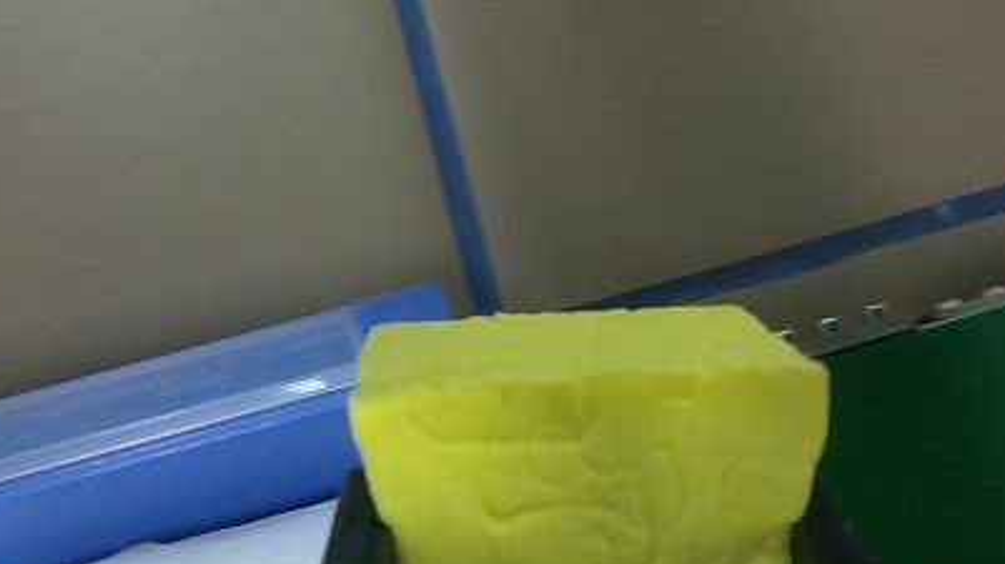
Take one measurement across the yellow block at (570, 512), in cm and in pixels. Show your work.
Real size ≈ 4.8 cm
Edge pixels: (382, 512), (800, 512)
Size in the image = 800 - 382 = 418 px
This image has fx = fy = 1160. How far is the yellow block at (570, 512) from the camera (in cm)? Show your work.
Distance from the camera = focal length · real size / size in the image = 1160 · 4.8 / 418 = 13.3 cm
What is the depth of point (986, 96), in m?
0.42
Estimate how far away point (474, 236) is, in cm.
40.0
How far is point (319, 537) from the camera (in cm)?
33.4
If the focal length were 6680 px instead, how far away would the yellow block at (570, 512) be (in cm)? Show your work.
Distance from the camera = focal length · real size / size in the image = 6680 · 4.8 / 418 = 76.7 cm
